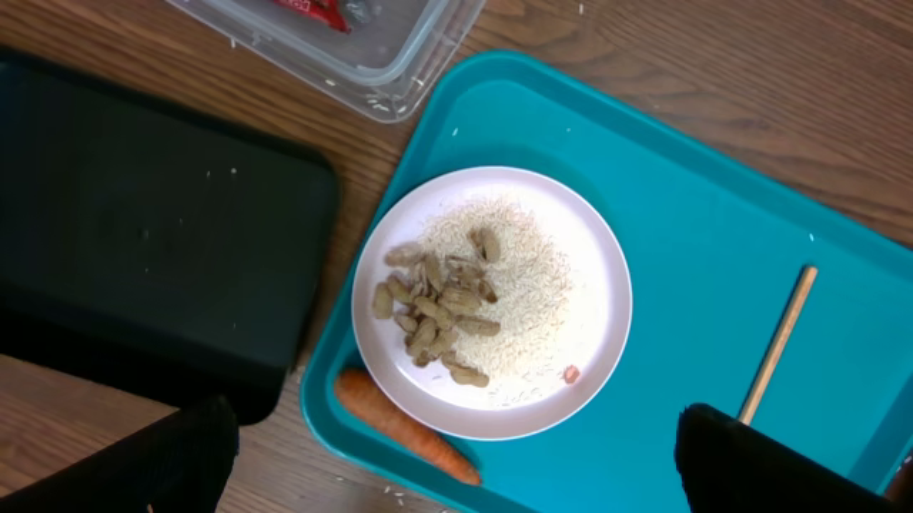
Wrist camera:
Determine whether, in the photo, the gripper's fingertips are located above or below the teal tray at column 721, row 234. below
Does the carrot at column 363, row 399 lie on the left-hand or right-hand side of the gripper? left
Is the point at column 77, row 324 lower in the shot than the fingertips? no
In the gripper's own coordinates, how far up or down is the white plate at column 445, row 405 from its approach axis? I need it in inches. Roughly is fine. down: 7 in
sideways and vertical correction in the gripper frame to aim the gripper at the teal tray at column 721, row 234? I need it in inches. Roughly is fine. right: 7 in; down: 2 in
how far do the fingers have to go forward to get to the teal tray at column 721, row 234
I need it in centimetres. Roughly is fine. 23 cm
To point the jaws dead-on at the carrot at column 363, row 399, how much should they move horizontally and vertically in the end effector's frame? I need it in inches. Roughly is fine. left: 2 in; down: 6 in
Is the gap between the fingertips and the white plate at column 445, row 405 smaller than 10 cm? no
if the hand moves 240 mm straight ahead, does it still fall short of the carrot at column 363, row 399 no
